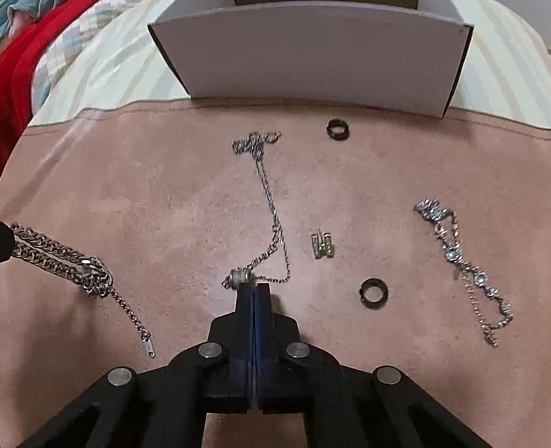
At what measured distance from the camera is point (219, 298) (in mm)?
133

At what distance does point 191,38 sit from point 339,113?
0.100 m

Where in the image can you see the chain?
(67, 258)

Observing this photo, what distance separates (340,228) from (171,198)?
0.096 m

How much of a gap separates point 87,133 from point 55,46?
9.61 inches

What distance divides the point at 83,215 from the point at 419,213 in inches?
8.11

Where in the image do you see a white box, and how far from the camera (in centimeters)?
[316,52], 13.5 centimeters

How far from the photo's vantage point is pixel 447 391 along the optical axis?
0.322ft

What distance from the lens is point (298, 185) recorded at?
0.492 feet

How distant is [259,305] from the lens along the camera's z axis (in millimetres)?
99

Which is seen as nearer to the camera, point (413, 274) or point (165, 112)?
point (413, 274)

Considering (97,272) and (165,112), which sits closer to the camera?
(97,272)

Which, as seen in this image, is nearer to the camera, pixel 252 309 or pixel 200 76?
pixel 252 309

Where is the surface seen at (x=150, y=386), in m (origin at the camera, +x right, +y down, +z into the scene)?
(-0.032, 0.043, 0.062)

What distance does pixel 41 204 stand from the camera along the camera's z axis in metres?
0.180

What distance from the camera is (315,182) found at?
14.9 cm

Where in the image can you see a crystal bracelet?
(459, 265)

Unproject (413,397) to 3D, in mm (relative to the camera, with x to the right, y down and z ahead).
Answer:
(36, 44, 58)

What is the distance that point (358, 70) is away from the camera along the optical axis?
0.140 metres

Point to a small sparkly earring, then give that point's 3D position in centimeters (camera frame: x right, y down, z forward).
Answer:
(322, 245), at (2.2, 1.0, 13.6)

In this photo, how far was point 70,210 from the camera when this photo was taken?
0.564ft

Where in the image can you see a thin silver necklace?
[275,221]
